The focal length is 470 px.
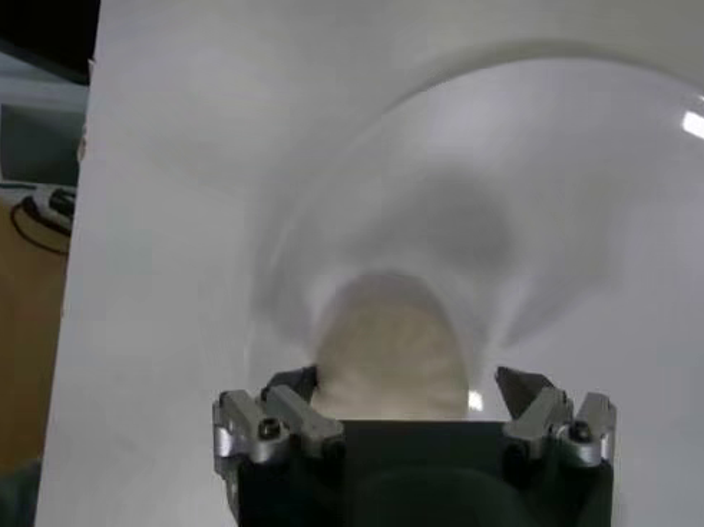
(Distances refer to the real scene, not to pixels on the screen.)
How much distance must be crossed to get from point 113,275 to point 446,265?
0.18 meters

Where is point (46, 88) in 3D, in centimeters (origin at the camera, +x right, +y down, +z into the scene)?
(-49.4, -28.5, 79.7)

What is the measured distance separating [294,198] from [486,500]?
18.1 centimetres

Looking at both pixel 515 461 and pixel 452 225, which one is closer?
pixel 515 461

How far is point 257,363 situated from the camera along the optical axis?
0.24m

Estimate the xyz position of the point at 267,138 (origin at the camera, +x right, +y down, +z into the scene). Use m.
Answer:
(-0.046, -0.068, 0.260)

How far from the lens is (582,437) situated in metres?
0.14

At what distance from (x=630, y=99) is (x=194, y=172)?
0.750ft

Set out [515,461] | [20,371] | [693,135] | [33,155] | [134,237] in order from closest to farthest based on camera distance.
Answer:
[515,461], [693,135], [134,237], [33,155], [20,371]

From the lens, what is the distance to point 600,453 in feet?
0.46

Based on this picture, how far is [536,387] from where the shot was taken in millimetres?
188

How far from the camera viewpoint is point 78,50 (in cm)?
71.2

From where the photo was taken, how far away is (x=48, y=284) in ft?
3.22

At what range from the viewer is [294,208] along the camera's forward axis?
258mm

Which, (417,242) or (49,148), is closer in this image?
(417,242)

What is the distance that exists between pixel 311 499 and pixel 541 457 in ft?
0.24

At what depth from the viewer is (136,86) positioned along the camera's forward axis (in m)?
0.27

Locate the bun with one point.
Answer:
(392, 350)
